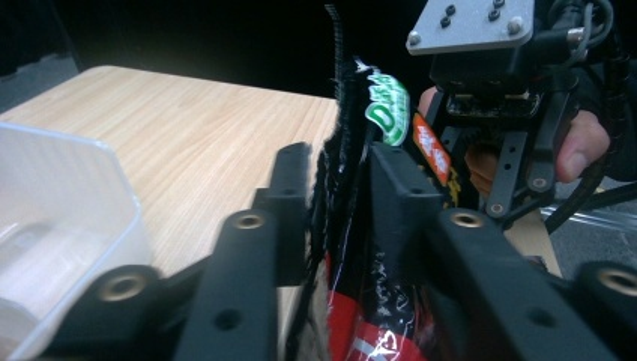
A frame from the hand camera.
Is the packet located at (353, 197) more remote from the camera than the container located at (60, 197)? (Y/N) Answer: N
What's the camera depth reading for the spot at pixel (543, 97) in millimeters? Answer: 169 mm
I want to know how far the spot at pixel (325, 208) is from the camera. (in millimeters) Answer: 107 mm
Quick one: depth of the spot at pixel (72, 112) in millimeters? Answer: 397 mm
